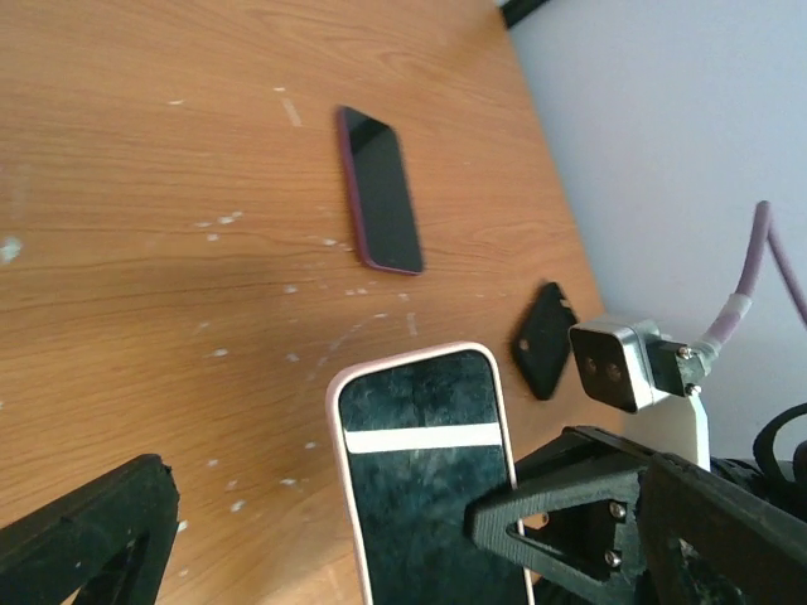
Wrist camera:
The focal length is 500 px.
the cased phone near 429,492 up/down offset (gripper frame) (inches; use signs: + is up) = -3.5
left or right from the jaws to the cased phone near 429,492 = right
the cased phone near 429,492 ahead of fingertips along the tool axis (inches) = 3.3
